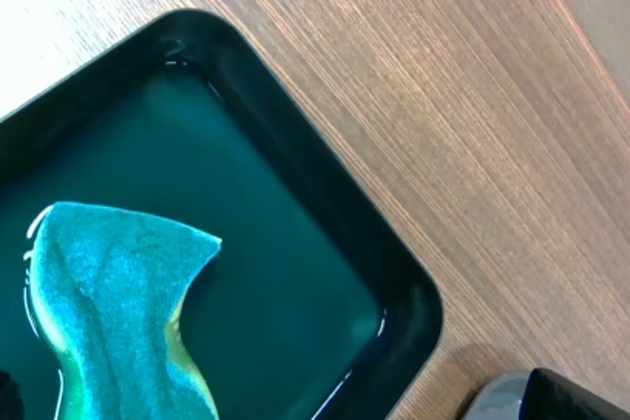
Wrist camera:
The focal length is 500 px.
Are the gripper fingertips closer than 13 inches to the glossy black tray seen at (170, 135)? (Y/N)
Y
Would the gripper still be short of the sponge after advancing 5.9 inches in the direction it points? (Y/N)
N
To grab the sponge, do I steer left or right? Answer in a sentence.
The answer is left.
